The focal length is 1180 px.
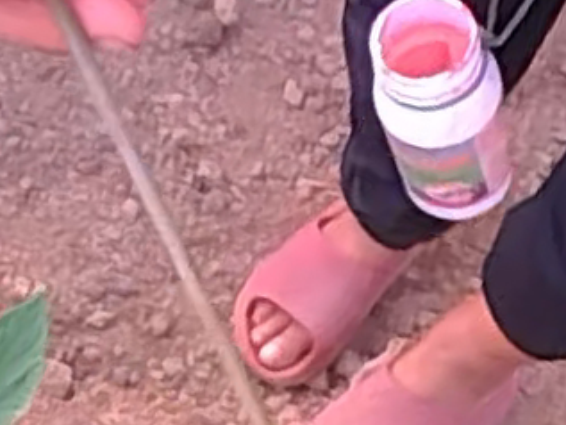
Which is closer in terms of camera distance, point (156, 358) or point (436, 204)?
point (436, 204)

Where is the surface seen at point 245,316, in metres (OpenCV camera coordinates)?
(-0.035, 0.098, 1.114)

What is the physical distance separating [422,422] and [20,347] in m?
0.599

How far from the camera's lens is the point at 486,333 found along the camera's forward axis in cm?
102.3

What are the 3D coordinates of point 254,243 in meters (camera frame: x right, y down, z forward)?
(-0.029, 0.031, 1.180)

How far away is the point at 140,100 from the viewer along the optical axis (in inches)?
48.18

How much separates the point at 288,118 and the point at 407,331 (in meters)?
0.250

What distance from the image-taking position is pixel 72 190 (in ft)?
3.869

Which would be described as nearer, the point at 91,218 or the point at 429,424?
the point at 429,424

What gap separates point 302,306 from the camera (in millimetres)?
1117

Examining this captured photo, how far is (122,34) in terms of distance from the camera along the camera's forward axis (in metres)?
0.310

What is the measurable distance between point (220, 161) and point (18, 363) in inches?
28.39

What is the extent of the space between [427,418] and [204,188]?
12.93 inches

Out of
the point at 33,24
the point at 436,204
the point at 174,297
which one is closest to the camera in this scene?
the point at 33,24

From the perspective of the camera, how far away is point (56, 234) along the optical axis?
1.162m

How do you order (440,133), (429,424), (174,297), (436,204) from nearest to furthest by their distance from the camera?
(440,133) < (436,204) < (429,424) < (174,297)

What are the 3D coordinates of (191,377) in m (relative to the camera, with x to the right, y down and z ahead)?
(-0.086, 0.157, 1.120)

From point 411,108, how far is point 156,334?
755 mm

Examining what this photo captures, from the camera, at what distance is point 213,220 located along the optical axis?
1.187 m

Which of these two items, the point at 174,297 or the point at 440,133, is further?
the point at 174,297

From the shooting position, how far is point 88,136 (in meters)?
1.201

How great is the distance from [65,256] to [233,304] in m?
0.174

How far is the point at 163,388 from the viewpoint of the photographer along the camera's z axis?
110.6cm
